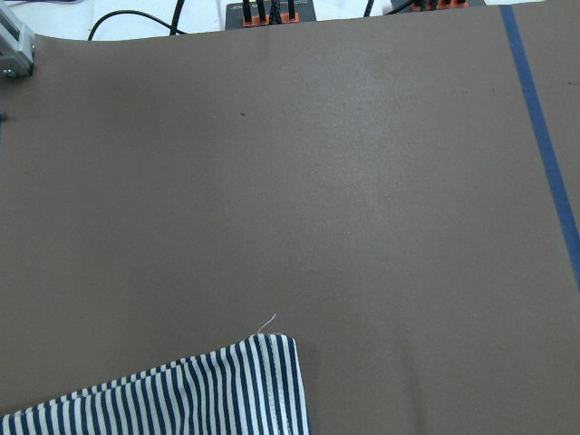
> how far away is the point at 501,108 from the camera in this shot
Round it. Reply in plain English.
Measured from the camera, the point at 501,108 is 0.31 m away.
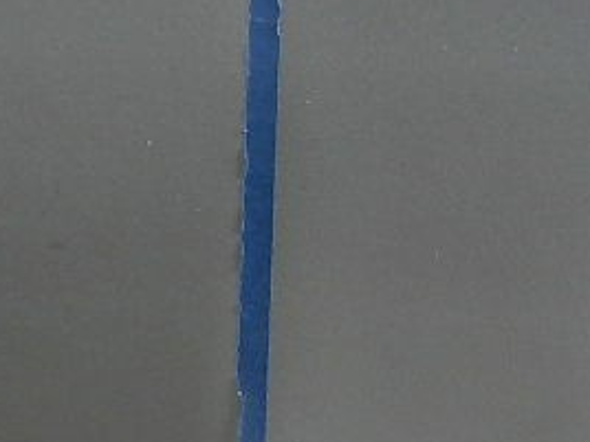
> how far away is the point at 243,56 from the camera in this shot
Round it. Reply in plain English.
Measured from the camera, the point at 243,56 is 0.33 m away.
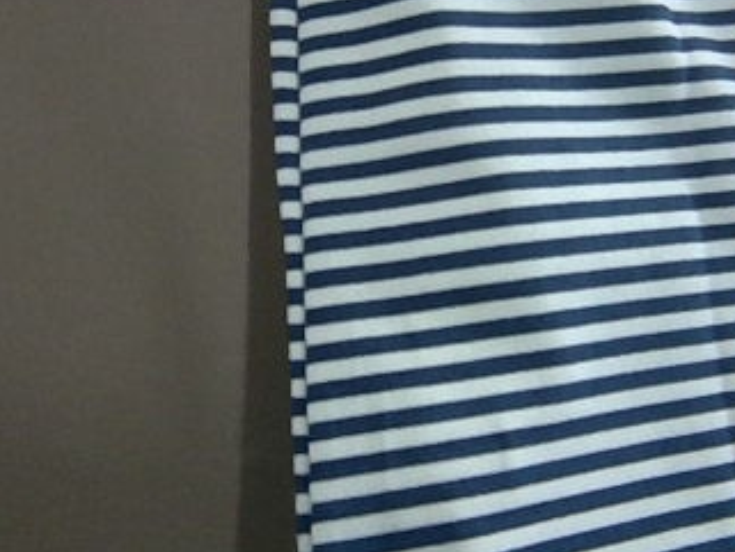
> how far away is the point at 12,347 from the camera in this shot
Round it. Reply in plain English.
Measured from the camera, the point at 12,347 is 0.18 m away.
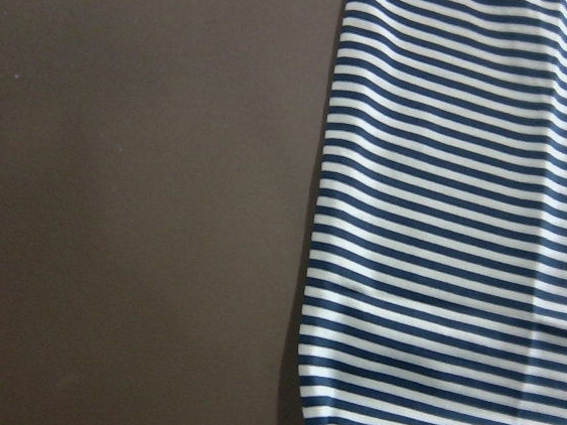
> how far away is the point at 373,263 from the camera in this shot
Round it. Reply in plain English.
Measured from the camera, the point at 373,263 is 0.17 m away.
